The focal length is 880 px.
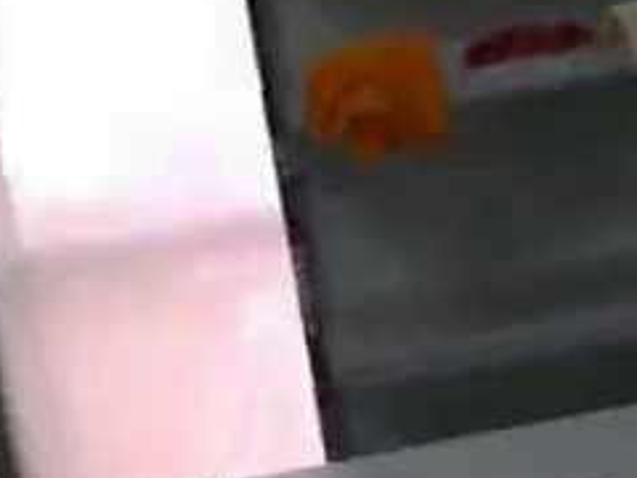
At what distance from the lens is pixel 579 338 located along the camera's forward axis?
1.19 metres

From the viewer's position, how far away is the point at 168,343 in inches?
70.45

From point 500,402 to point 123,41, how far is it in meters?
0.99

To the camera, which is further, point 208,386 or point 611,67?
point 208,386

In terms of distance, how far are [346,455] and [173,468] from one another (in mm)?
452

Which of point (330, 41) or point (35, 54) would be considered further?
point (35, 54)

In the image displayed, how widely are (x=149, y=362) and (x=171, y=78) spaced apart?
57.0cm

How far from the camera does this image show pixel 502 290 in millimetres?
1451

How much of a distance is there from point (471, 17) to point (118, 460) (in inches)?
44.41

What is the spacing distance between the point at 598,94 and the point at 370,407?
2.246 feet

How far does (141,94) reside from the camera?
5.711 feet

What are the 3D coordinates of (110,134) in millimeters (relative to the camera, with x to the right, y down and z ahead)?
(-409, -204, 1754)

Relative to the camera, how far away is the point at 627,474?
54.3cm

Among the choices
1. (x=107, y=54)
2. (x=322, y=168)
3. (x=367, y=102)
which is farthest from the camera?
(x=107, y=54)

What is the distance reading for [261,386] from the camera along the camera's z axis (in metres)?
1.79

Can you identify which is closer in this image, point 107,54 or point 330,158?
point 330,158

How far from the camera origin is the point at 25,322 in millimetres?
1799

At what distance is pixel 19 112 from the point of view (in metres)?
1.76

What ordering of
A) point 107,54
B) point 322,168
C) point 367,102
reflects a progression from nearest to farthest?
1. point 367,102
2. point 322,168
3. point 107,54

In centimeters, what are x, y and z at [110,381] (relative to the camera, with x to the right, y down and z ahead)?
(-42.8, 29.4, 180.5)

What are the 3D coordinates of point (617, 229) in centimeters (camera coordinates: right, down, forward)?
(54.0, -1.6, 157.1)

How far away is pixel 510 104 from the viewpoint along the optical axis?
5.059 ft

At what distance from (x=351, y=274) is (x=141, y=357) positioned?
512 millimetres
